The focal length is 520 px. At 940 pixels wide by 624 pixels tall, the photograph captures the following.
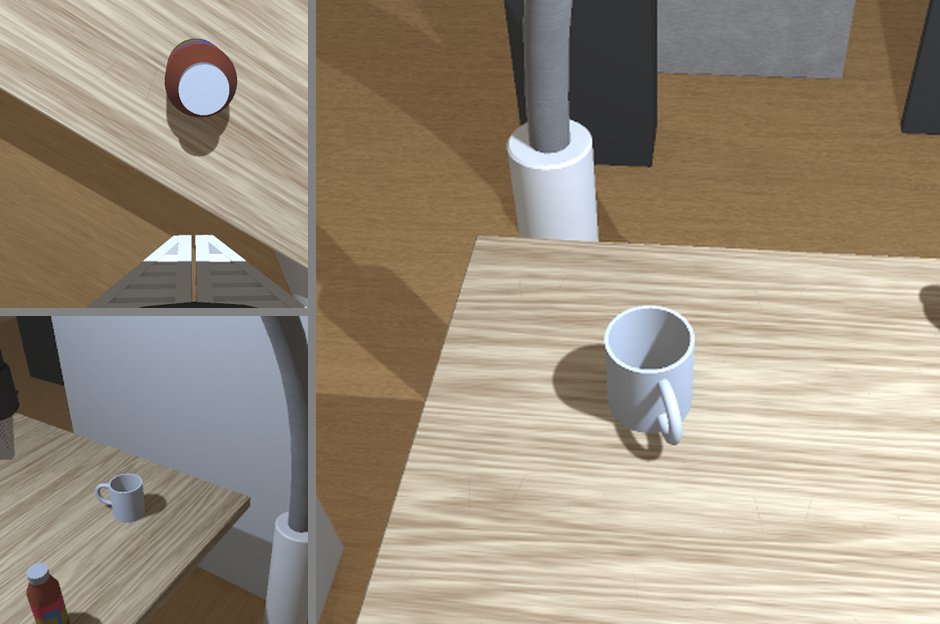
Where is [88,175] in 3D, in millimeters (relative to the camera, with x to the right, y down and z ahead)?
(-149, 49, 1183)

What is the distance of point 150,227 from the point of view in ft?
3.972

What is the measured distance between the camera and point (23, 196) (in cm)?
120.3

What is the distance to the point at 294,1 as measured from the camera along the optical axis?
40.5 cm

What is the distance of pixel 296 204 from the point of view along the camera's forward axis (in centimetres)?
45.0

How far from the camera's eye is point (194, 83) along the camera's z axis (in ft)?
0.988

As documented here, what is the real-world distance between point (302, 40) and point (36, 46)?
21.6 cm

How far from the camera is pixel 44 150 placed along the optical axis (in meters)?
1.172

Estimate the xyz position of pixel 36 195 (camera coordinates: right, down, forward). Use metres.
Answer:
(-0.267, 0.094, 1.201)

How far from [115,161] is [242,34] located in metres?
0.783

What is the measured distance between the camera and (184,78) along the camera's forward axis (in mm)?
301

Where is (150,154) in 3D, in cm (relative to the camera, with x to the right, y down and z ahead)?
(-0.3, 0.0, 44.3)

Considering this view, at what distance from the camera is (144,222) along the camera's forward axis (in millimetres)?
1208

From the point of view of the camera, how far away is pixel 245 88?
0.425 metres
